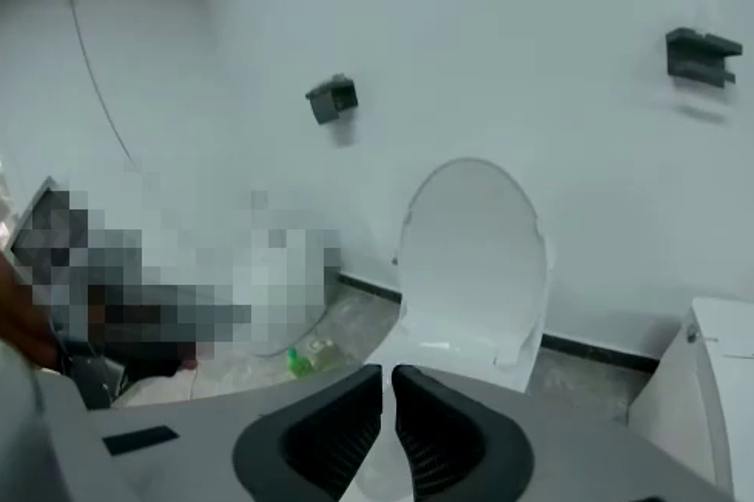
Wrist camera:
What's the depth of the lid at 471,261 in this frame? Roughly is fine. approximately 0.50 m
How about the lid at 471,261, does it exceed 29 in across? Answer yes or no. no
